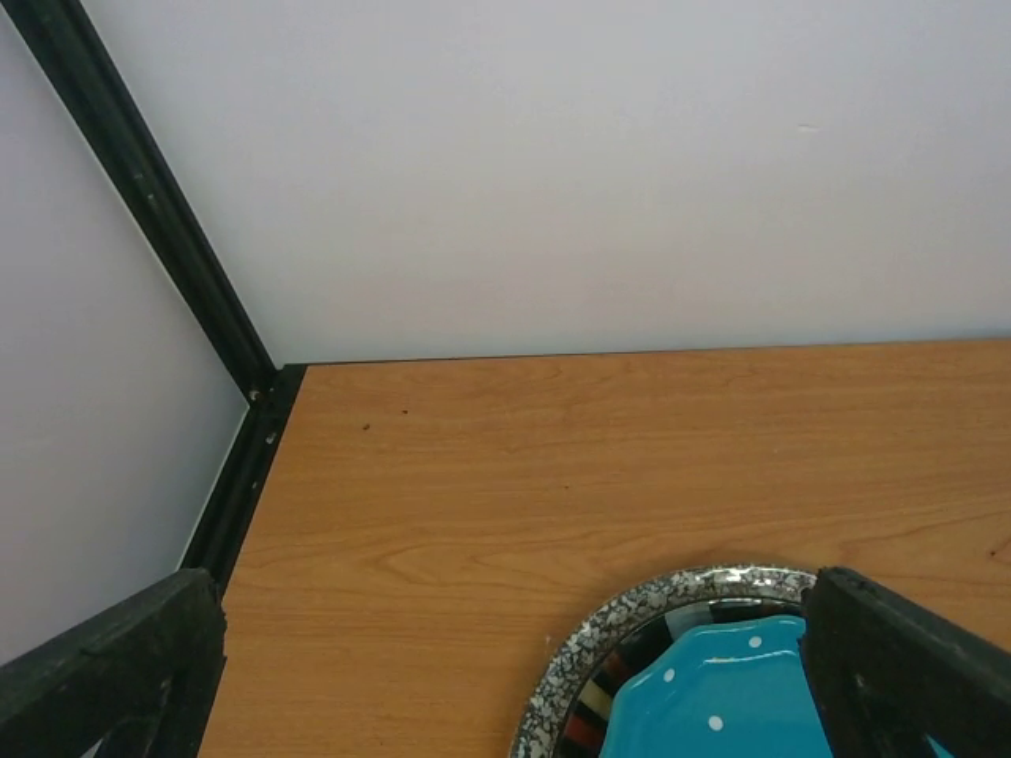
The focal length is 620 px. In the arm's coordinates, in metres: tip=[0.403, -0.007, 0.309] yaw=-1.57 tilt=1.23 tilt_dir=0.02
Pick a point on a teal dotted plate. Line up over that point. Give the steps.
Teal dotted plate: pixel (711, 703)
Spot straight below the gripper: below the picture
Offset right in the picture ≈ 0.085 m
Offset up in the picture ≈ 0.068 m
Picture right, in the arm's axes = (cos(yaw), sin(yaw)) = (cos(-1.57), sin(-1.57)) = (0.001, -1.000)
Picture up, in the arm's axes = (-sin(yaw), cos(yaw)) = (1.000, 0.001)
Move = offset right × picture right + offset up × picture up = 0.085 × (0.001, -1.000) + 0.068 × (1.000, 0.001) = (0.068, -0.085) m
Goal = tip + move = (0.403, -0.007) + (0.068, -0.085) = (0.471, -0.092) m
Length of the move = √(0.068² + (-0.085)²) = 0.109 m
Already lined up (within 0.02 m)? 0.109 ≥ 0.02, so no
